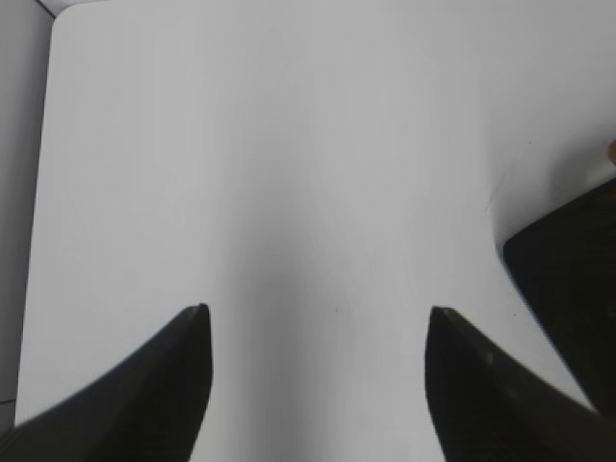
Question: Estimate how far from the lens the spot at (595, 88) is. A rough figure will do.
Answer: 41 cm

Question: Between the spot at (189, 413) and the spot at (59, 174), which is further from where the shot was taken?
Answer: The spot at (59, 174)

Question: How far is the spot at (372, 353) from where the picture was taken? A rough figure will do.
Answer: 39 cm

